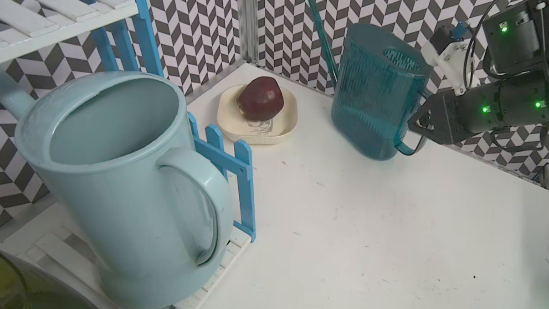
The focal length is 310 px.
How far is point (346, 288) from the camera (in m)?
0.397
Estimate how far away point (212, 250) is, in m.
0.278
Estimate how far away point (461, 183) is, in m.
0.550
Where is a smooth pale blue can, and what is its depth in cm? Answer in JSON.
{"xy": [104, 137], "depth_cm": 24.6}
